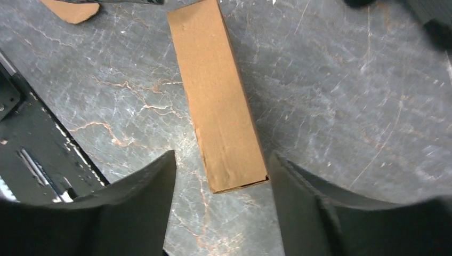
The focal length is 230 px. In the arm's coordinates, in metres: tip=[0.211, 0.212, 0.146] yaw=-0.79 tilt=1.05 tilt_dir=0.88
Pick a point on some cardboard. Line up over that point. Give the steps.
Cardboard: pixel (225, 129)
Where the gripper would land: (232, 157)
Offset right in the picture ≈ -0.006 m
Offset up in the picture ≈ 0.024 m
Picture right, in the arm's axes = (cos(yaw), sin(yaw)) = (cos(-0.79), sin(-0.79)) = (0.704, -0.710)
Picture up, in the arm's axes = (-sin(yaw), cos(yaw)) = (0.710, 0.704)
Move = offset right × picture right + offset up × picture up = -0.006 × (0.704, -0.710) + 0.024 × (0.710, 0.704) = (0.013, 0.021) m
Target = tip + move = (0.211, 0.212) + (0.013, 0.021) = (0.224, 0.233) m
Length of the move = √(0.013² + 0.021²) = 0.025 m
Lined up to begin with (within 0.02 m)? 0.025 ≥ 0.02, so no
